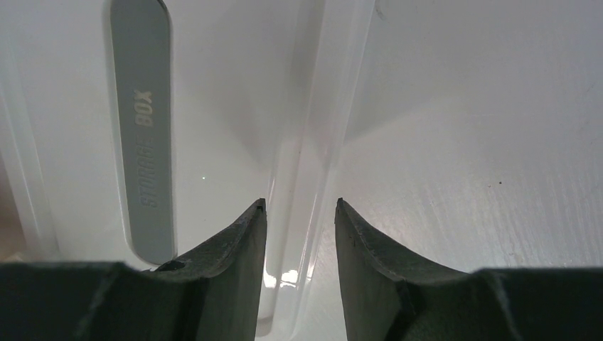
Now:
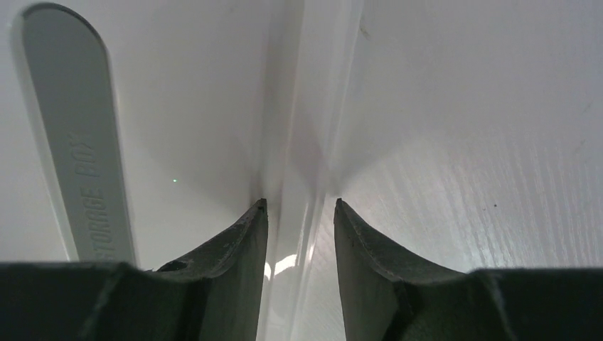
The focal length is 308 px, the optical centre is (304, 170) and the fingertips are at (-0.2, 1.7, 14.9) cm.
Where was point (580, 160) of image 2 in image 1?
[585, 140]
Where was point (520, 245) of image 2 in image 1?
[527, 226]
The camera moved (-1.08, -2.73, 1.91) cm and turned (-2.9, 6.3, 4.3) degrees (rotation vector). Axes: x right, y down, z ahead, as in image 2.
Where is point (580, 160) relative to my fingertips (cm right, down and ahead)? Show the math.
Match in image 1: (585, 140)
Lens distortion: small
Without the rotation = (585, 140) rotated by (2.9, -6.3, -4.3) degrees = (527, 109)
Parallax in x = 527 - 580 = -53 px
Pixels from centre = 527 - 304 = 223 px
Depth = (focal length * move right - pixels from centre * move ahead) / parallax = (308 * (-1.08) - 223 * 1.91) / (-53) = (-332.64 - 425.93) / (-53) = -758.57 / (-53) = 14.3 cm
Right of the camera ≈ 13.0 cm
Down from the camera ≈ -0.5 cm
Offset = (right, down, depth) - fingertips = (13.0, -0.5, 14.3) - (-0.2, 1.7, 14.9) = (13.2, -2.2, -0.6) cm
Between the fingers? no
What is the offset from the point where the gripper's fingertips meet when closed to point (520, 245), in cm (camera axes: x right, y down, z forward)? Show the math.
Match in image 1: (527, 226)
Lens distortion: small
Without the rotation = (527, 226) rotated by (2.9, -6.3, -4.3) degrees = (481, 192)
Parallax in y = 192 - 245 = -53 px
Pixels from centre = 192 - 170 = 22 px
Depth = (focal length * move down - pixels from centre * move ahead) / parallax = (308 * (-2.73) - 22 * 1.91) / (-53) = (-840.84 - 42.02) / (-53) = -882.86 / (-53) = 16.7 cm
Right of the camera ≈ 11.9 cm
Down from the camera ≈ 4.1 cm
Offset = (right, down, depth) - fingertips = (11.9, 4.1, 16.7) - (-0.2, 1.7, 14.9) = (12.1, 2.4, 1.8) cm
Between the fingers? no
